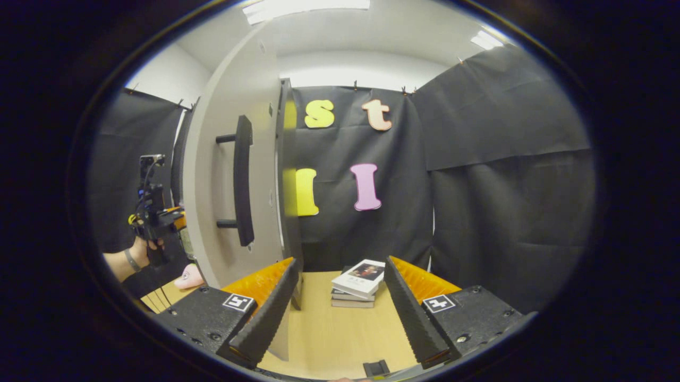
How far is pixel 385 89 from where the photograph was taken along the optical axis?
100.1cm

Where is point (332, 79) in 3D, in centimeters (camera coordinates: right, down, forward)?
(-6.9, -97.1, 98.4)

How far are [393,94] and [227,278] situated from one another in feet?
4.485

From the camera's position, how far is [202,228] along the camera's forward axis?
0.331 feet

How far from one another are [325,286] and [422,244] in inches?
25.26

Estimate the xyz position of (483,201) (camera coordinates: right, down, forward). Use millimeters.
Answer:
(662, 34, 591)

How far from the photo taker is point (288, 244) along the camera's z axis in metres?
0.459

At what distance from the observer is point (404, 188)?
948 millimetres

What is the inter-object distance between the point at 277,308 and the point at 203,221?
0.096 metres

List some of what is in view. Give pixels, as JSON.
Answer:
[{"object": "light wooden desk", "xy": [329, 334]}]

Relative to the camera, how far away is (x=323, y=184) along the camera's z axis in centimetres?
93.3

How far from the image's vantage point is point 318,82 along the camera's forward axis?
3.206ft

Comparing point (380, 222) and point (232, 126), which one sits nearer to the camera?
point (232, 126)

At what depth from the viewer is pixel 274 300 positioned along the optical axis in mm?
79

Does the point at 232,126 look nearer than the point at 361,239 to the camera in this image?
Yes

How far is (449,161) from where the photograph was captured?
770mm

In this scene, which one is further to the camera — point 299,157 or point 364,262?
point 299,157

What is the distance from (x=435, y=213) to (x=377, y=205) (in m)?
0.364
